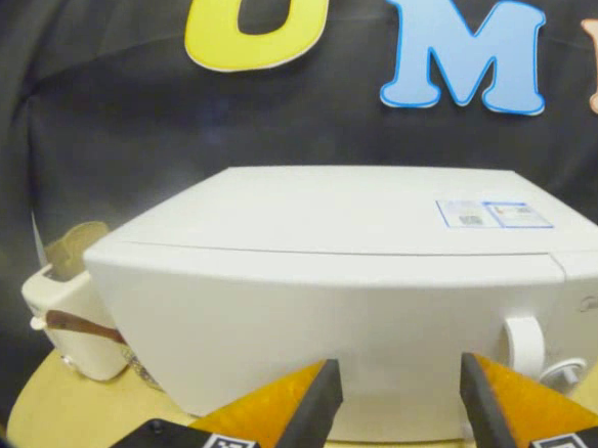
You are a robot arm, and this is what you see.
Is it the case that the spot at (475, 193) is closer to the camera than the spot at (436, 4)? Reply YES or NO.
YES
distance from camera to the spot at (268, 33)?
Approx. 55.7 centimeters
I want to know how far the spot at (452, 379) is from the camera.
Approx. 19.6 centimeters
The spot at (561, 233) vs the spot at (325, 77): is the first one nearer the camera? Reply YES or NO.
YES
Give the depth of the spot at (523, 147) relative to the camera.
Approx. 57.1 centimeters
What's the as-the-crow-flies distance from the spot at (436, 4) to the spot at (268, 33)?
Approx. 35.2 centimeters
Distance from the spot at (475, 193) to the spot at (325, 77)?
Approx. 43.3 centimeters
